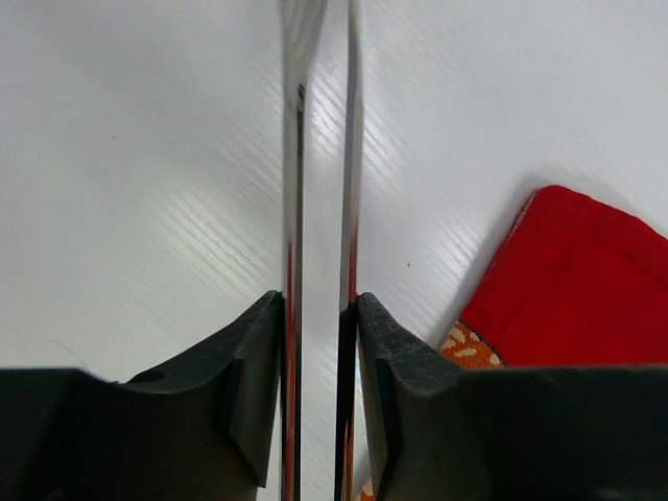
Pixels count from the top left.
Which is further off, the spot at (x=249, y=482) or the spot at (x=198, y=272)?
The spot at (x=198, y=272)
